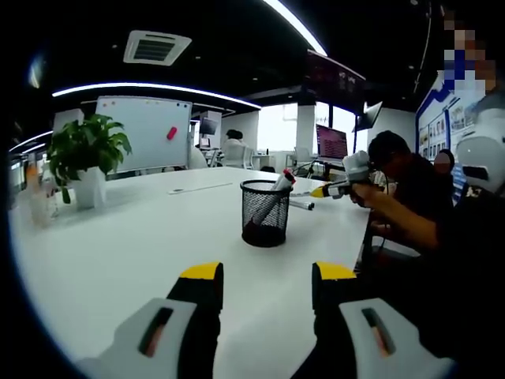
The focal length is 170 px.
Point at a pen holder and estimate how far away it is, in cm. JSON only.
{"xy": [265, 207], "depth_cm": 24.9}
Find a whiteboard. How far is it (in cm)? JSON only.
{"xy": [147, 118], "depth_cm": 100.5}
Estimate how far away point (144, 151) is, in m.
1.058
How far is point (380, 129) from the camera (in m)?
3.375
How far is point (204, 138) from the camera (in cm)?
363.7
